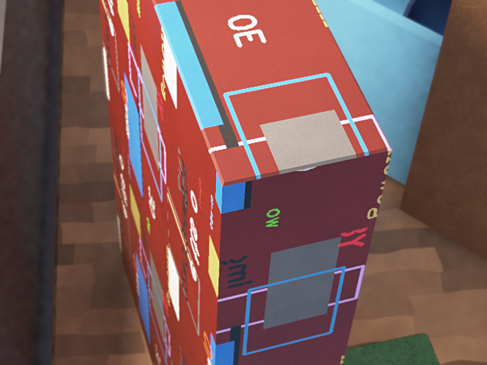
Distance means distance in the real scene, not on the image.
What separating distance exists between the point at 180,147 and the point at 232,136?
0.046 meters

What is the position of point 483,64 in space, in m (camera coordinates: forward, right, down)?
(0.554, 0.124, -0.061)

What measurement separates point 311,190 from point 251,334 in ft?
0.257

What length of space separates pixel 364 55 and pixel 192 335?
0.257 m

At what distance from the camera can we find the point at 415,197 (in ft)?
2.158

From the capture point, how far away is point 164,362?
539 mm

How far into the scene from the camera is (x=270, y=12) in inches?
13.86

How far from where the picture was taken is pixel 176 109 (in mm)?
354

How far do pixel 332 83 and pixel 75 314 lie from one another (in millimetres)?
331

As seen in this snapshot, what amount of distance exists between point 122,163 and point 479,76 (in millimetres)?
192

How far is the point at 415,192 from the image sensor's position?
2.145 feet

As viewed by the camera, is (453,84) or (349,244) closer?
(349,244)

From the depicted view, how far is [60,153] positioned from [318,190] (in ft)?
1.313

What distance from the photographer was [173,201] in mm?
399

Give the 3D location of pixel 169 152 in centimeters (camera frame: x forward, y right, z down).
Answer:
(38.6, -2.7, -1.1)

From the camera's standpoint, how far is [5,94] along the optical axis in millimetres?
526

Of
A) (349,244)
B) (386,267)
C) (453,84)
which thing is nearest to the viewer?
(349,244)

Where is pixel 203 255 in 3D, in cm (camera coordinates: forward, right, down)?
(36.1, -1.4, 2.5)

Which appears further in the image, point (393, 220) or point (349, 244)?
point (393, 220)

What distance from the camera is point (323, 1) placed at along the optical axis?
61.8cm

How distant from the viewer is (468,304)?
63.5cm

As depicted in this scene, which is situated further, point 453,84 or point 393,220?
point 393,220

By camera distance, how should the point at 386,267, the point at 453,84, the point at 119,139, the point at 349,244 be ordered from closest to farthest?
the point at 349,244 → the point at 119,139 → the point at 453,84 → the point at 386,267
